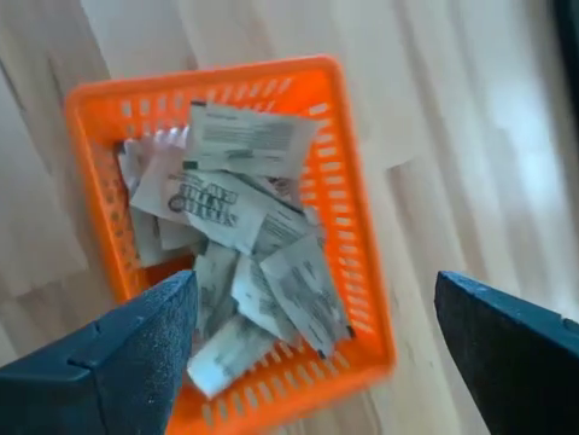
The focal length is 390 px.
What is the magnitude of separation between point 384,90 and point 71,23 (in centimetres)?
17.9

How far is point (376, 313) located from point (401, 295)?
0.077 meters

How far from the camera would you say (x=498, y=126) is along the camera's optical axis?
29.3cm

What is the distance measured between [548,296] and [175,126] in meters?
0.316

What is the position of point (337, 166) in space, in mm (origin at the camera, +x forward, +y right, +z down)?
(192, 23, -25)

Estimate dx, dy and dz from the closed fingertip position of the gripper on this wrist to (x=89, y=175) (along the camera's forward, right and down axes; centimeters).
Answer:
(3.1, -8.1, -3.4)

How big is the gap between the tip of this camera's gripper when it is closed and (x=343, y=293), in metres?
0.107

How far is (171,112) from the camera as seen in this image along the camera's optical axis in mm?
171

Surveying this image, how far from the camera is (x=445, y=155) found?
275 mm

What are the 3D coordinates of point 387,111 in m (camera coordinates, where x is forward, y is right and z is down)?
(0.255, 0.063, -0.068)

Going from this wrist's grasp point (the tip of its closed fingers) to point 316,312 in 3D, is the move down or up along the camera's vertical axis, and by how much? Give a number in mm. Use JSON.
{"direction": "down", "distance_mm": 31}

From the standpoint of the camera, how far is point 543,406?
0.226ft

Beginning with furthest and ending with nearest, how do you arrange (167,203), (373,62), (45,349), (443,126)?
(443,126) → (373,62) → (167,203) → (45,349)

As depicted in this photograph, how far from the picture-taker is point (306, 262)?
20.7 cm

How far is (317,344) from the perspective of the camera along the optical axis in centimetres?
20.5

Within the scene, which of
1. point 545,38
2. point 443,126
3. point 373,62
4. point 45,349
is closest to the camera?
point 45,349

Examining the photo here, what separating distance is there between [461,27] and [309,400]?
10.34 inches

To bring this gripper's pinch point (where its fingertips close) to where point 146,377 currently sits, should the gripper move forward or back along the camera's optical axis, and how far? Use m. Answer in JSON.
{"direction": "back", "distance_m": 0.035}

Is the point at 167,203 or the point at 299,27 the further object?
the point at 299,27

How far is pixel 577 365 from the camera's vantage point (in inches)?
2.44

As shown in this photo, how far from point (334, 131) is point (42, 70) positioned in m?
0.140

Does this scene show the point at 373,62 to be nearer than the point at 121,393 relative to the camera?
No

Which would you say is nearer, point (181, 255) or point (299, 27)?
point (181, 255)

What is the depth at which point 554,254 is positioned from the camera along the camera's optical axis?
32.1 centimetres

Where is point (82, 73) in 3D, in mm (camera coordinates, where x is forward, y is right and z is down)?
(187, -100, -70)

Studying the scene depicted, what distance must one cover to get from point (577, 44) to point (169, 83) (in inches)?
12.66

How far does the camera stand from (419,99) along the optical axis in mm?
264
